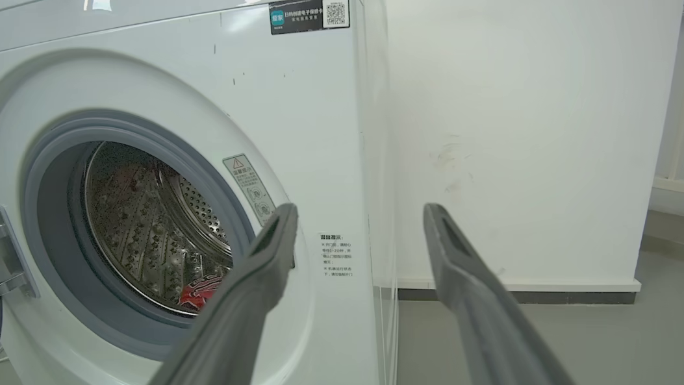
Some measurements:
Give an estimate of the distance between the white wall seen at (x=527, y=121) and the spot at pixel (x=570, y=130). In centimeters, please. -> Around 11.0 cm
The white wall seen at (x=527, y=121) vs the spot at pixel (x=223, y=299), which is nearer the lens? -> The spot at pixel (x=223, y=299)
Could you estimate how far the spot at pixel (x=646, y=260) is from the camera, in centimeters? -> Around 105.2 cm
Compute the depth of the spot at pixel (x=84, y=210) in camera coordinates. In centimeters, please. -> Around 50.7 cm
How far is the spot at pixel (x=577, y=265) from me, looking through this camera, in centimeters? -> Around 87.2 cm
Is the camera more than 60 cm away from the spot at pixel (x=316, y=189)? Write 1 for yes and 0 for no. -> 0
